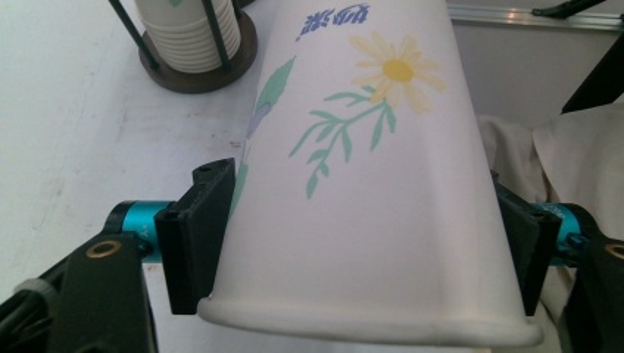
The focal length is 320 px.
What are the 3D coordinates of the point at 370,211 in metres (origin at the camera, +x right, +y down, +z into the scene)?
(0.012, 0.007, 0.065)

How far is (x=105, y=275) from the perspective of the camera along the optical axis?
6.1 cm

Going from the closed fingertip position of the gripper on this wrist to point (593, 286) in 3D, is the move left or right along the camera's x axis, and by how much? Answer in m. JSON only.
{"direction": "right", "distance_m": 0.045}

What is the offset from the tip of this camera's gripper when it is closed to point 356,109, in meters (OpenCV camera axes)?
(0.001, -0.023, -0.039)

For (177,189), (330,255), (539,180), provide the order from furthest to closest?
(539,180), (177,189), (330,255)

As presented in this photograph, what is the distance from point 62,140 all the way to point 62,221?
0.240ft

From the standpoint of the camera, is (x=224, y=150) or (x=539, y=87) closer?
(x=224, y=150)

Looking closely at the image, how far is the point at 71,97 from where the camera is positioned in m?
0.281

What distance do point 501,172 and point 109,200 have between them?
413 mm

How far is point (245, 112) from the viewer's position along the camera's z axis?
27.1cm

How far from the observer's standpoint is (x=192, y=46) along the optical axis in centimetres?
25.0

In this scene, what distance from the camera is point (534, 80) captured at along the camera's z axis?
3.356ft

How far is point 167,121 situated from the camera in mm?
269

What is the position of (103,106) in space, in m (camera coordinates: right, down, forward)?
(-0.181, -0.061, 0.276)

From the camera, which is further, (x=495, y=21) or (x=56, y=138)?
(x=495, y=21)

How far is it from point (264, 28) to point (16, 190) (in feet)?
0.813

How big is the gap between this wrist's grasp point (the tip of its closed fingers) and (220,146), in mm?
169

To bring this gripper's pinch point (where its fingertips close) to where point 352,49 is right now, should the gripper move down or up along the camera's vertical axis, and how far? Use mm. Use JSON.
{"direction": "up", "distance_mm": 39}

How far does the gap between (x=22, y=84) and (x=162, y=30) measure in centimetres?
16.2

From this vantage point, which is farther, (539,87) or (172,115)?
(539,87)

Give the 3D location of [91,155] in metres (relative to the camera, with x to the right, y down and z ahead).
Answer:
(-0.178, -0.017, 0.256)

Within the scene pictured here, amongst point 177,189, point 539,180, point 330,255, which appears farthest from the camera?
point 539,180

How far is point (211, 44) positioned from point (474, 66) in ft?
3.394

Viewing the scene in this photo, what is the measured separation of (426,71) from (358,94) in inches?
0.73

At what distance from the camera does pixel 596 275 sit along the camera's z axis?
6.2 centimetres

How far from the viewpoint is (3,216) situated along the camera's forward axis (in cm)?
23.6

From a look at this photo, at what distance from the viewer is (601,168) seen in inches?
13.29
